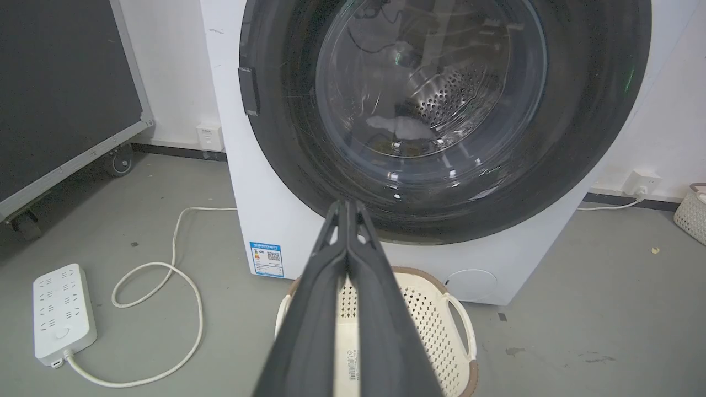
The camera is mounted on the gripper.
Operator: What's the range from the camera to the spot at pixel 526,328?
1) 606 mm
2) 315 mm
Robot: 1)
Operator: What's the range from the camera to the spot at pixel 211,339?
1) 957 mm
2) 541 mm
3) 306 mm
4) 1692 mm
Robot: 2)
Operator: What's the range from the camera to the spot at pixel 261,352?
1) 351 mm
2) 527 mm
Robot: 2)
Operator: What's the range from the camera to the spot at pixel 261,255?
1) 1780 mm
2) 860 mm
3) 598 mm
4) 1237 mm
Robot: 3)
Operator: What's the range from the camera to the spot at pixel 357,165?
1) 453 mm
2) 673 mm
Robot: 1)
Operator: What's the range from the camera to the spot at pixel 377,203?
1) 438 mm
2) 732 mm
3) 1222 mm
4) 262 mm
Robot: 1)
